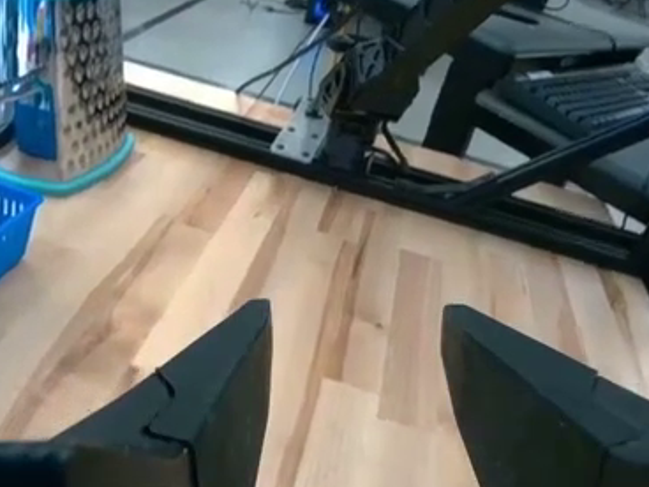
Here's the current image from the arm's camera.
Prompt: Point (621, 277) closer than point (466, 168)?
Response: yep

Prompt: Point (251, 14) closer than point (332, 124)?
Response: nope

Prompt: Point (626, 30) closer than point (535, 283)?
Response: nope

